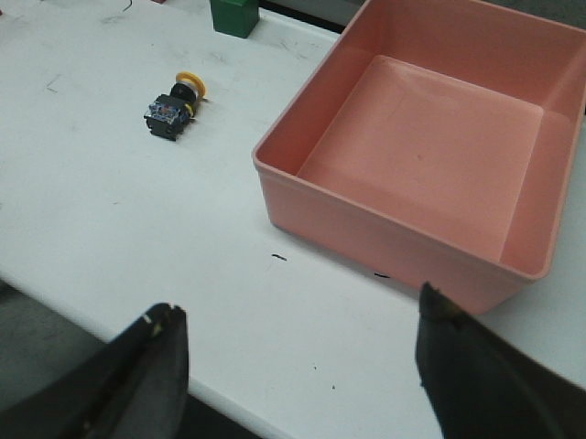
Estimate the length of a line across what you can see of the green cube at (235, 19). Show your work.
Physical size ≈ 6.2 cm
Opposite edges: (212, 19), (258, 19)
Apparent size = 258 - 212 = 46 px
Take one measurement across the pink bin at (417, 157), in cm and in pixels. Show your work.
Physical size ≈ 23.6 cm
Opposite edges: (289, 104), (567, 182)
Apparent size = sqrt((567 - 289)^2 + (182 - 104)^2) = 289 px
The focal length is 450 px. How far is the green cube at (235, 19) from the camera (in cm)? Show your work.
Depth = focal length * physical size / apparent size = 450 * 6.2 / 46 = 60.7 cm
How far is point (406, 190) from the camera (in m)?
0.47
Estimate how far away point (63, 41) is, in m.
0.61
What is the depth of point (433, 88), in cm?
56.1
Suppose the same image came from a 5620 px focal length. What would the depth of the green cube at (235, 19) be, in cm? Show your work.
Depth = focal length * physical size / apparent size = 5620 * 6.2 / 46 = 757.5 cm
